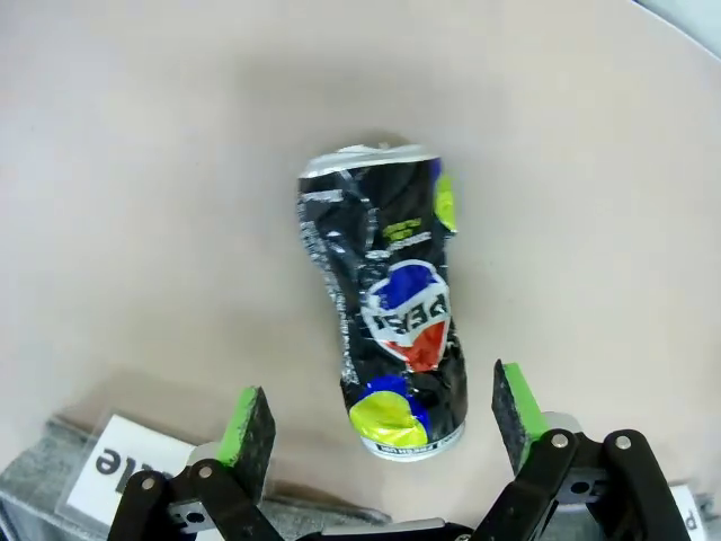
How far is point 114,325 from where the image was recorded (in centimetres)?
20.7

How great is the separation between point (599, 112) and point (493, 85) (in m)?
0.061

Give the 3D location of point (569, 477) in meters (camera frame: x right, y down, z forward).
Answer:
(0.052, 0.050, 0.084)

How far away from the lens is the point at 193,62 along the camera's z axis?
0.169 m

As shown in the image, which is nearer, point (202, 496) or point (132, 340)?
point (202, 496)

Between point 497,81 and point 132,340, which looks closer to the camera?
point 497,81

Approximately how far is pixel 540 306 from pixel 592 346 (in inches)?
1.88

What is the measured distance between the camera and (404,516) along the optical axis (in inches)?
9.70

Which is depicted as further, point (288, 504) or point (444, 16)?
point (288, 504)

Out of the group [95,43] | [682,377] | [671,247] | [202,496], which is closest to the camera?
[202,496]

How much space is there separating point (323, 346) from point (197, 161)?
0.113m

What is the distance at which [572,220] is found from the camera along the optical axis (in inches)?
7.56

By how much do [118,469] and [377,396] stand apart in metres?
0.166

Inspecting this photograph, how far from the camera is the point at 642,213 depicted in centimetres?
19.1

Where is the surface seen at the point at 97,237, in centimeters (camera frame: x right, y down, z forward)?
(-14.5, -2.2, 19.3)

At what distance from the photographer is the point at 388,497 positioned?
0.241m

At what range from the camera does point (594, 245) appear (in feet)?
0.642

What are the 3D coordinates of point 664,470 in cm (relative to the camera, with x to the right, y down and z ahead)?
(25.4, 16.2, 24.6)

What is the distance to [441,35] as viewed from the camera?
16.8 cm

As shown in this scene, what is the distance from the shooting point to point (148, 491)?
0.082 metres

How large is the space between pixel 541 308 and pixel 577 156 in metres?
0.083

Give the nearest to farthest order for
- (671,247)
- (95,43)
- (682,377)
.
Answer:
(95,43), (671,247), (682,377)

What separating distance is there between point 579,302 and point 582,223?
0.145 ft
